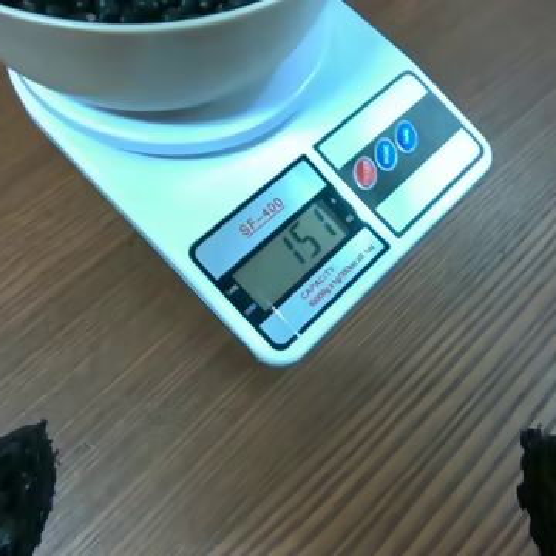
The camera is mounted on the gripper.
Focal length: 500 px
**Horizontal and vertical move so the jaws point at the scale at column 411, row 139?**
right 2.1 inches / up 1.1 inches

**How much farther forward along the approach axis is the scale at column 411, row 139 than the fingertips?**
roughly 6.6 inches

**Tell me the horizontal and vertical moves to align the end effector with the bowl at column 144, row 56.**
left 1.7 inches / up 2.6 inches

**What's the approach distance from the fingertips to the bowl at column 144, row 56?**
roughly 3.3 inches

